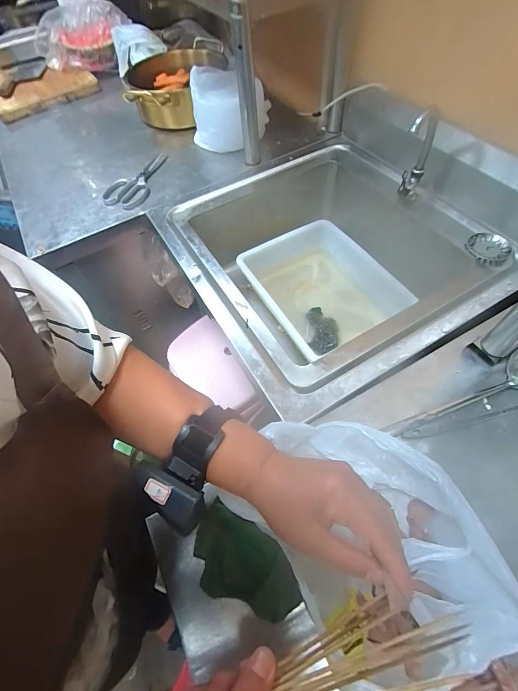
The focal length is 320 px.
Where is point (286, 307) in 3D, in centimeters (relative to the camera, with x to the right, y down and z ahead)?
(6.9, -9.5, 79.9)

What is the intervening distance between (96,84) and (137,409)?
4.383 ft

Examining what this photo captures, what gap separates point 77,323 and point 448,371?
500 mm

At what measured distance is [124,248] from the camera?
86.3cm

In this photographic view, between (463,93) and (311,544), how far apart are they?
1.619 metres

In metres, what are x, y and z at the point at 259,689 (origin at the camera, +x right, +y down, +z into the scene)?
(0.001, 0.222, 0.209)

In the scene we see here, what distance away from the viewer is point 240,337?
0.536m

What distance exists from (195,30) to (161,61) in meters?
0.186

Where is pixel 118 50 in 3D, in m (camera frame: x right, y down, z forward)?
(-0.487, -1.018, 1.113)

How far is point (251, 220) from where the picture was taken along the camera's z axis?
2.797 feet

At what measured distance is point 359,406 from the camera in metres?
0.467

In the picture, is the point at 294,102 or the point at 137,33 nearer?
the point at 137,33

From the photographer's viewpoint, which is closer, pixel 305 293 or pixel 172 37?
pixel 305 293

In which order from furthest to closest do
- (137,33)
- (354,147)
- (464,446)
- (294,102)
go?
(294,102) > (137,33) > (354,147) > (464,446)

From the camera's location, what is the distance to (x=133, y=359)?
11.84 inches

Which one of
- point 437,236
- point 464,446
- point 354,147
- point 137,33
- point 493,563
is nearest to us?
point 493,563

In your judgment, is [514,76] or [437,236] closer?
[437,236]

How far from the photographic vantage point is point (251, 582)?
1.101 feet

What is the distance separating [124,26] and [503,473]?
62.12 inches

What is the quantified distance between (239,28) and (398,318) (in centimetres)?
61.8

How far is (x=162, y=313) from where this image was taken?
0.983 meters

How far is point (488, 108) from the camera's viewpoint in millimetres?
1173

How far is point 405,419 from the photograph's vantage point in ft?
1.472
